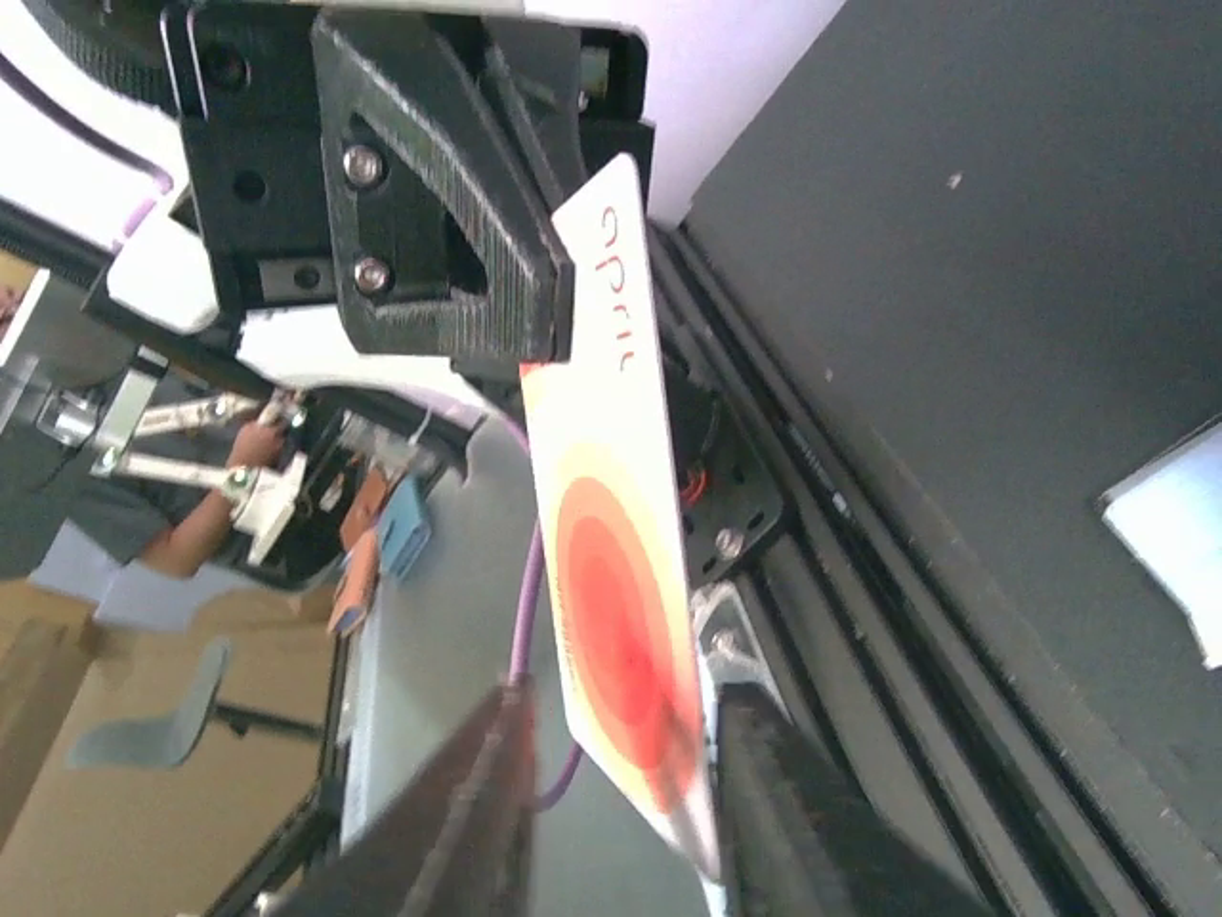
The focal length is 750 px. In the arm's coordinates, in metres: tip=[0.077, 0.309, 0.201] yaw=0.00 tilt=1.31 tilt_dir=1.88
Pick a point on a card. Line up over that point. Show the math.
Card: at (596, 405)
Where the gripper would land: (658, 732)
Error right in the image ≈ 0.015 m (as if seen from straight overhead; perspective puts the point's pixel left of the landing spot)
Error up in the image ≈ 0.034 m
Image right, in the arm's axes = (cos(yaw), sin(yaw)) = (cos(0.00), sin(0.00)) = (1.000, 0.000)
Image up, in the arm's axes = (-sin(yaw), cos(yaw)) = (0.000, 1.000)
Move = error right × image right + error up × image up = 0.015 × (1.000, 0.000) + 0.034 × (0.000, 1.000) = (0.015, 0.034) m
Target = tip + move = (0.077, 0.309) + (0.015, 0.034) = (0.092, 0.343) m
Length of the move = √(0.015² + 0.034²) = 0.037 m
Already lined up (within 0.02 m)? 0.037 ≥ 0.02, so no
